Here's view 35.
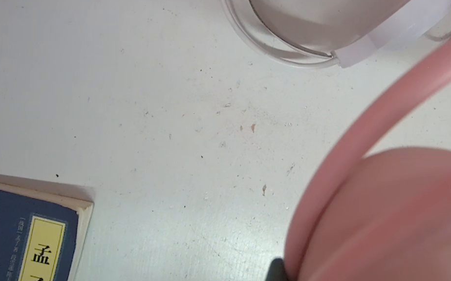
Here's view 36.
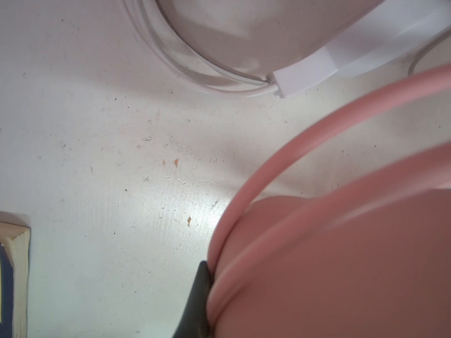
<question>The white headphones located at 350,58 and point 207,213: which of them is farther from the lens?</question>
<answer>Point 207,213</answer>
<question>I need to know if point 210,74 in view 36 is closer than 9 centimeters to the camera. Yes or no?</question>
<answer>No</answer>
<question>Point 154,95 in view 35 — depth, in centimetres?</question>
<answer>35.1 centimeters</answer>
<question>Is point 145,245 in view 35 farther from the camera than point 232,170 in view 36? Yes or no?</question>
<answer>Yes</answer>
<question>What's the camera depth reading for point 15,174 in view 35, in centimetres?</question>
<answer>36.8 centimeters</answer>
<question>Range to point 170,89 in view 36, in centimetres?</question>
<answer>17.1 centimeters</answer>
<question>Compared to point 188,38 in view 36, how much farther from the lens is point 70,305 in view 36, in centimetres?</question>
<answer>5.6 centimeters</answer>
